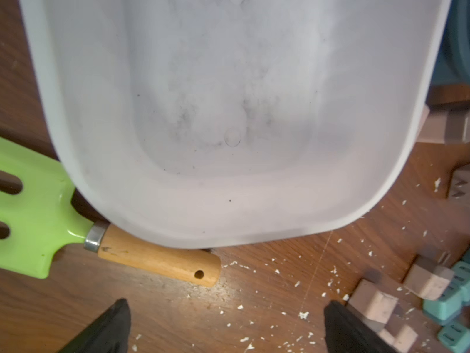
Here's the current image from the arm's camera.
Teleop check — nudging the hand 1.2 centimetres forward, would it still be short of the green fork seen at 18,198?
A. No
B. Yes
B. Yes
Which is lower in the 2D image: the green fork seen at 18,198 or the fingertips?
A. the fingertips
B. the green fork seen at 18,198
A. the fingertips
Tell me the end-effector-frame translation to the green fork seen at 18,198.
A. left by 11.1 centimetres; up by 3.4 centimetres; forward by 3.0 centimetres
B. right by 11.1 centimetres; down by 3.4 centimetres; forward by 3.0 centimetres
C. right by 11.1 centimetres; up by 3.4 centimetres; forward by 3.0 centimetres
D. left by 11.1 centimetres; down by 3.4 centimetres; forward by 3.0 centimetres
A. left by 11.1 centimetres; up by 3.4 centimetres; forward by 3.0 centimetres
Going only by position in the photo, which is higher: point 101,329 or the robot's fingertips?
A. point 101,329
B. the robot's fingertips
B. the robot's fingertips
